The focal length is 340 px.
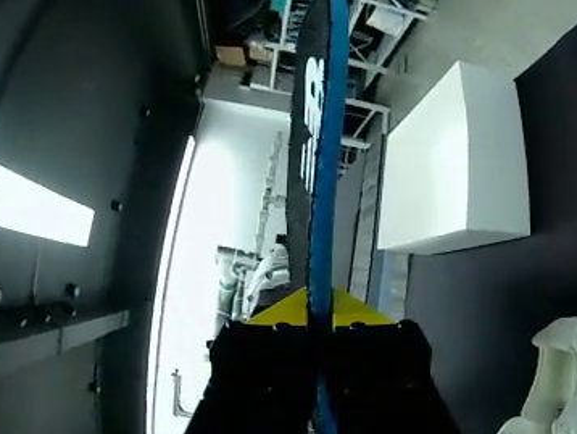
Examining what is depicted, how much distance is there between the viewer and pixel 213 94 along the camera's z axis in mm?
5043

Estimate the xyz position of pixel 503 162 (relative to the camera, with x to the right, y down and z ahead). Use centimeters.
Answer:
(34.9, -7.9, 46.7)

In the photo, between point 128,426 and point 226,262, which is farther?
point 128,426

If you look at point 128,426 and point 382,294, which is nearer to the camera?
point 382,294

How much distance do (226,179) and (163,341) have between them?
2.649 m

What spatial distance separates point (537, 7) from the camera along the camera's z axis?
3.886 ft

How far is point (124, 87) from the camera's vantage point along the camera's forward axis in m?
3.859

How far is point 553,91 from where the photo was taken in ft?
1.330

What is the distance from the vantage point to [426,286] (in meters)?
0.804

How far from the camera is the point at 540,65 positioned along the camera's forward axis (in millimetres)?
433

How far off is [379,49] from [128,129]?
362.8 cm

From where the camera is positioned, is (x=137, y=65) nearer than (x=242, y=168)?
Yes

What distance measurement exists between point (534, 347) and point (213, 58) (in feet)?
18.419

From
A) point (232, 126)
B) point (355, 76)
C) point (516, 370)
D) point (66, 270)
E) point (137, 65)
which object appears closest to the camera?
point (516, 370)

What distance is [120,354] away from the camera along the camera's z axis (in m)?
4.421

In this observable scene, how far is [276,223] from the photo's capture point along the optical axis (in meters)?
4.386

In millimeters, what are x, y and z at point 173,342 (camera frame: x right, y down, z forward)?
(-1733, 1916, 4645)

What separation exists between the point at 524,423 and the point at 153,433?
5698 mm

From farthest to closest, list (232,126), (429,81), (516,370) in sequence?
(232,126)
(429,81)
(516,370)

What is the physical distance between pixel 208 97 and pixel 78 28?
274.4 cm

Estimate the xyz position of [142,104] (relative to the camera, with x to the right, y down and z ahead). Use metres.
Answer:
(-2.216, -1.594, 4.527)

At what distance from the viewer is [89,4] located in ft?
7.892

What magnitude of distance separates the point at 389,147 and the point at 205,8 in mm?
4181
